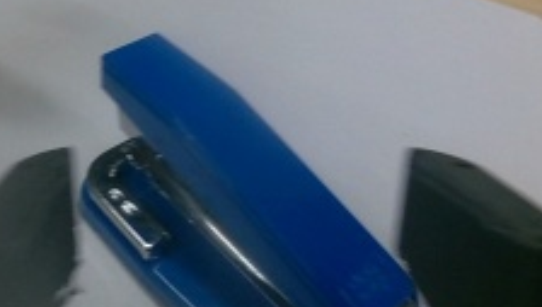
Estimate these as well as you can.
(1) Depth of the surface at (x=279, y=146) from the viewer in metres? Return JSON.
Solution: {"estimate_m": 0.144}
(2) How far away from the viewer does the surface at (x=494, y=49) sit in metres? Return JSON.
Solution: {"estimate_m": 0.287}
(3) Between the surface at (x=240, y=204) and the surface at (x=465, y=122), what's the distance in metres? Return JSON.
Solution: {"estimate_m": 0.142}
